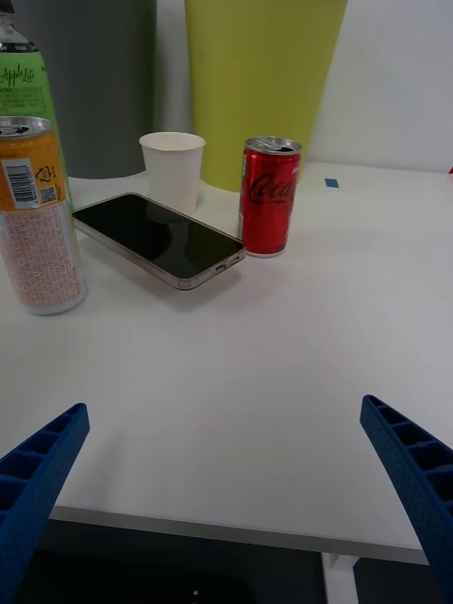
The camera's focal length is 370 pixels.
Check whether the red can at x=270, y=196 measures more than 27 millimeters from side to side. Yep.
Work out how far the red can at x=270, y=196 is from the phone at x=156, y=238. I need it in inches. 4.3 inches.
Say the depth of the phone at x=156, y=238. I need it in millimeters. 318 millimeters.
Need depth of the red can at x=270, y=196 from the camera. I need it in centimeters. 33.3 centimeters.
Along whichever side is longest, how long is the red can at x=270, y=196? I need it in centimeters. 11.1 centimeters.
